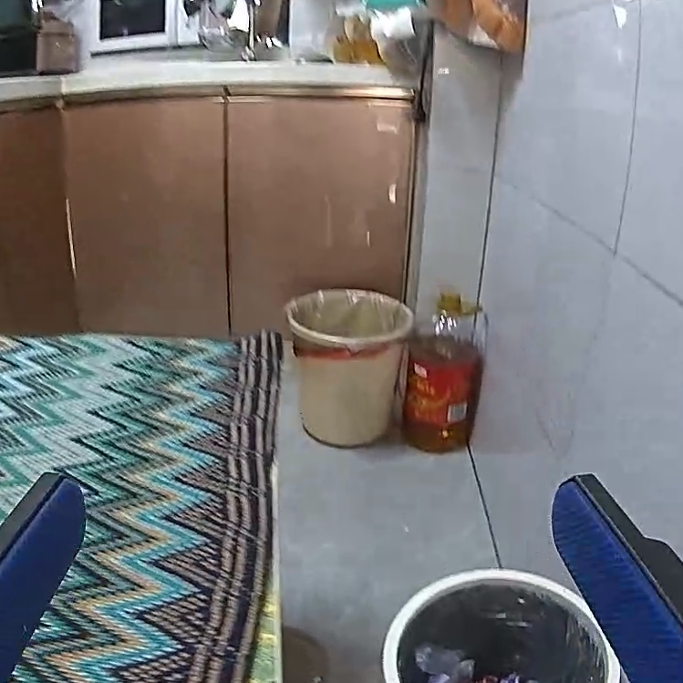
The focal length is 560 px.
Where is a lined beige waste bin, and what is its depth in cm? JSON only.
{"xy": [361, 407], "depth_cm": 117.0}
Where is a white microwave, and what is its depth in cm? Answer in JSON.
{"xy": [138, 15], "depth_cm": 163.9}
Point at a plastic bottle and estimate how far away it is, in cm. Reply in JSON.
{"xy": [447, 361], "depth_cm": 113.2}
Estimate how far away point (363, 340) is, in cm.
108.6
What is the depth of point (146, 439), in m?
0.454
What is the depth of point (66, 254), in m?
1.393
